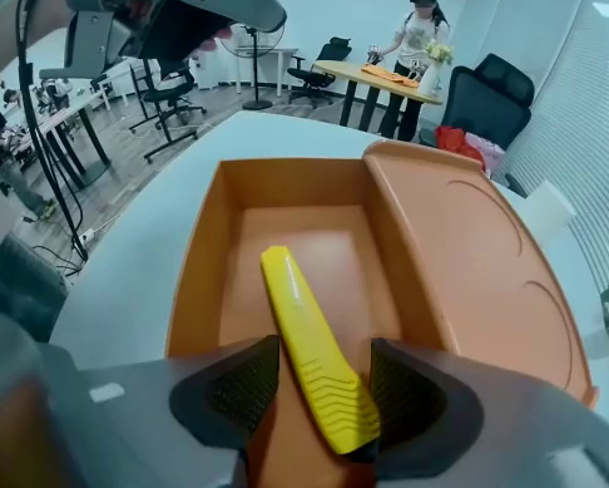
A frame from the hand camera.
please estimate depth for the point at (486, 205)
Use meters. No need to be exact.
around 0.12 meters
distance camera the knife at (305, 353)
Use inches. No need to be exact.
around 4 inches
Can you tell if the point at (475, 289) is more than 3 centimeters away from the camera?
yep
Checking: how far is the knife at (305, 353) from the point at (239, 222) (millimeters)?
around 128 millimeters
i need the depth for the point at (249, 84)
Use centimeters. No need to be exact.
around 295 centimeters
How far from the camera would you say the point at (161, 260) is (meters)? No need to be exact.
around 0.15 meters
